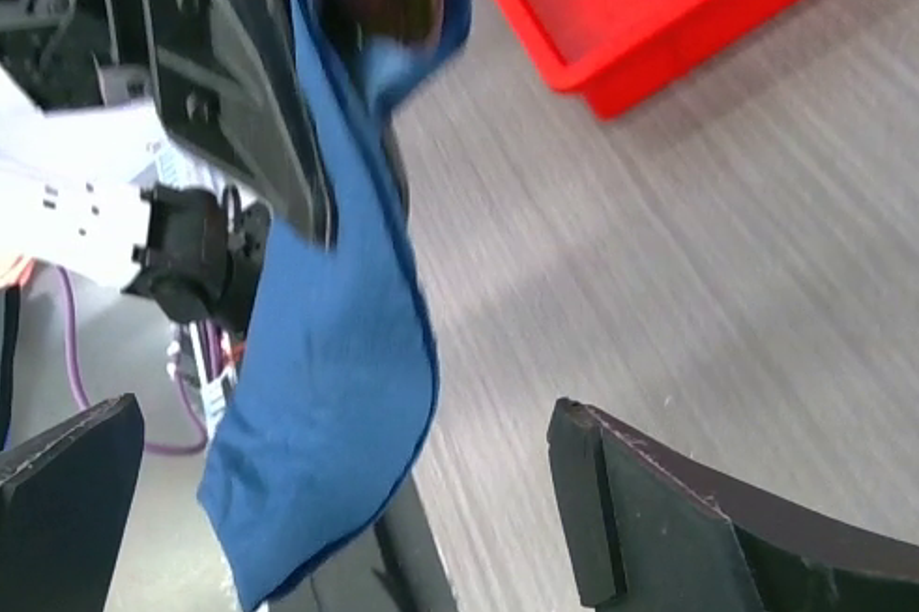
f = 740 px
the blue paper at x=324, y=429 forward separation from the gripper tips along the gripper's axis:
21 millimeters
